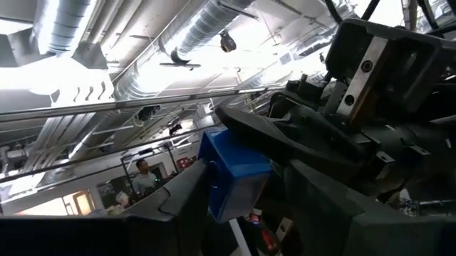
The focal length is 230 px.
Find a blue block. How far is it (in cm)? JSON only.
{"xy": [235, 174], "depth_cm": 9.0}
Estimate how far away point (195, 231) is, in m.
0.077
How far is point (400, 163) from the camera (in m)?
0.154
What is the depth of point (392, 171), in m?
0.152
